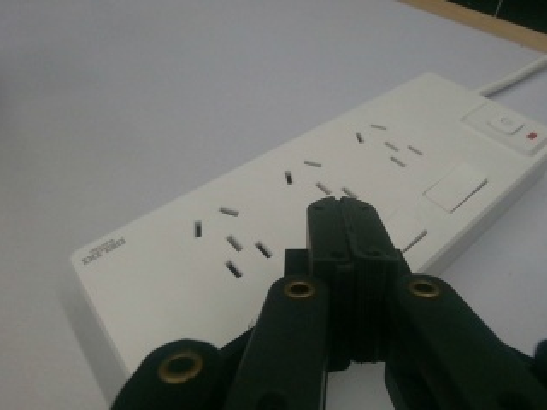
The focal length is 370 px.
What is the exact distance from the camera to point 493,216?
0.16 metres

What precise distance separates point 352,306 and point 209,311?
5.8cm

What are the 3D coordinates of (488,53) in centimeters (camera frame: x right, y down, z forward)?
(17.6, -12.5, 29.3)

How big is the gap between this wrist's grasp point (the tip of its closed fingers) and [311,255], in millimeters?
32

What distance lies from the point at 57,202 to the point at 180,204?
78 millimetres

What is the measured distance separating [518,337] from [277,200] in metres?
0.11

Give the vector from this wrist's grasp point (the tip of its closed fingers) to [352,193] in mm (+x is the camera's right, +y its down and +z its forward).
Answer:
(17, -11, 43)

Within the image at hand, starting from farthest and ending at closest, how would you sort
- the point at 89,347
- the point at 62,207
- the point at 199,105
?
the point at 199,105, the point at 62,207, the point at 89,347

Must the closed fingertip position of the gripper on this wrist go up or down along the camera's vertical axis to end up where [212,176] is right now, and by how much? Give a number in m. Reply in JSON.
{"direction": "up", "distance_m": 0.021}

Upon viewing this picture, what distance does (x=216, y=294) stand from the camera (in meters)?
0.12

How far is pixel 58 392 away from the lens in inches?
5.07

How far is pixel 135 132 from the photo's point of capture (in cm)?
22.8

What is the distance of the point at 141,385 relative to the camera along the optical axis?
5.5 centimetres

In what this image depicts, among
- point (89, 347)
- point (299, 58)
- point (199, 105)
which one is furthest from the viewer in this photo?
point (299, 58)

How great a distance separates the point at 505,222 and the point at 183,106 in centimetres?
20.0

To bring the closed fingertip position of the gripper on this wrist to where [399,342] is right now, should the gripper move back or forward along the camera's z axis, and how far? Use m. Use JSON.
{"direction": "back", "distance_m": 0.043}

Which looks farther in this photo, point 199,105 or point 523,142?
point 199,105

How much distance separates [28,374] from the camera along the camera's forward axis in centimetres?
13.3

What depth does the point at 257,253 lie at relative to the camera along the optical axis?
0.444 ft

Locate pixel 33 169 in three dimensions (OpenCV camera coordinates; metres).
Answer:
(-0.128, -0.019, 0.206)

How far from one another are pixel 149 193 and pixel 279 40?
193mm

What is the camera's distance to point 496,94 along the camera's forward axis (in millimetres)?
252

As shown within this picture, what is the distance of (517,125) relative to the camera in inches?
7.12

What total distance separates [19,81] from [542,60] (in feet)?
1.26

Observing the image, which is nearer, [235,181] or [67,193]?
[235,181]

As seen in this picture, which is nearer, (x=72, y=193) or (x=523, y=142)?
(x=523, y=142)

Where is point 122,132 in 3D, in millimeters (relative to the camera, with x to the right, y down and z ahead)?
(-90, -44, 228)
